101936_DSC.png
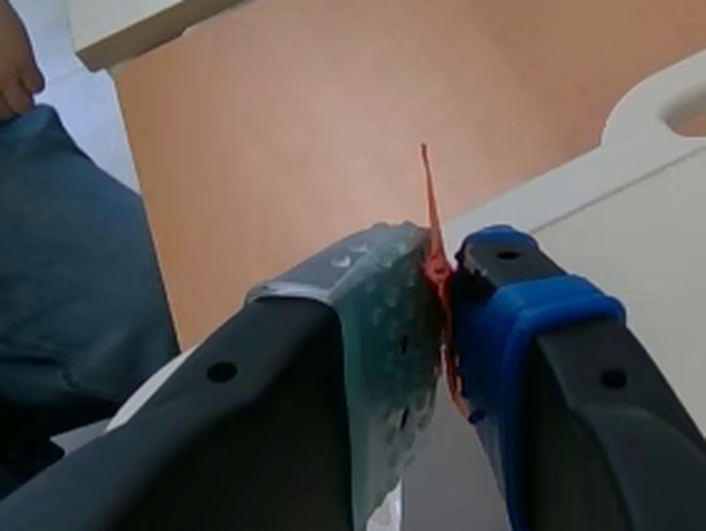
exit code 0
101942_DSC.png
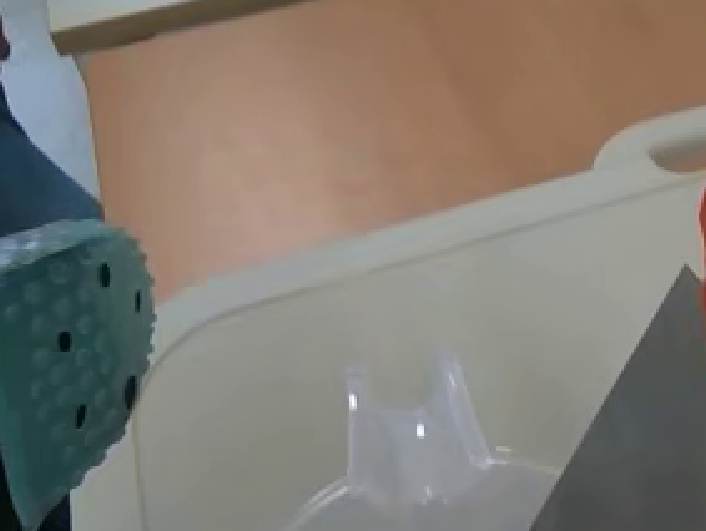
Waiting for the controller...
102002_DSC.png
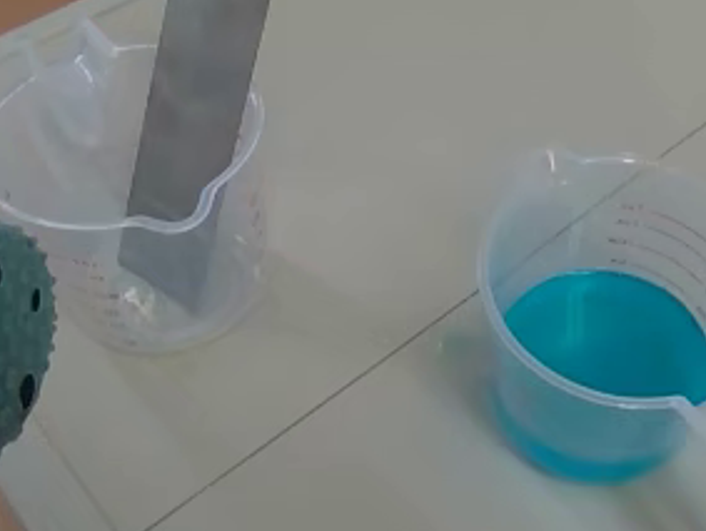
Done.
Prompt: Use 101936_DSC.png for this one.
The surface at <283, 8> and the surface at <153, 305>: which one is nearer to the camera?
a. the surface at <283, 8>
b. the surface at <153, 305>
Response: a

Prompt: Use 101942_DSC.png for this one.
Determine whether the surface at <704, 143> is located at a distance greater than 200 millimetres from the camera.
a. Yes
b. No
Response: a

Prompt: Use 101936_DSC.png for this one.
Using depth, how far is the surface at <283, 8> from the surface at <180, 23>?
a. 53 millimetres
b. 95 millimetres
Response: b

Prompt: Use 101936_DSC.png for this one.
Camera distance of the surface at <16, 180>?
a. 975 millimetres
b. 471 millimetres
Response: a

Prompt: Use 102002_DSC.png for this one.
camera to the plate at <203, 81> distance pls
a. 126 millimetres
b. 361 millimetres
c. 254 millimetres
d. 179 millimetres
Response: b

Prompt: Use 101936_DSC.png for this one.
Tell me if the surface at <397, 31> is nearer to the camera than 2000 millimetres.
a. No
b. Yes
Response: b

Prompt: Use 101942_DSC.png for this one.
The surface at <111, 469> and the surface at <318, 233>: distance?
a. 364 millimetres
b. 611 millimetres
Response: a

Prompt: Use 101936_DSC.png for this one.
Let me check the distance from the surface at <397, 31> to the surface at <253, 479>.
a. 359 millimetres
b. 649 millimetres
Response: b

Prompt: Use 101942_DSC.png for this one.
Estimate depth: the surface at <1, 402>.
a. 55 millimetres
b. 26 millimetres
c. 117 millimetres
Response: c

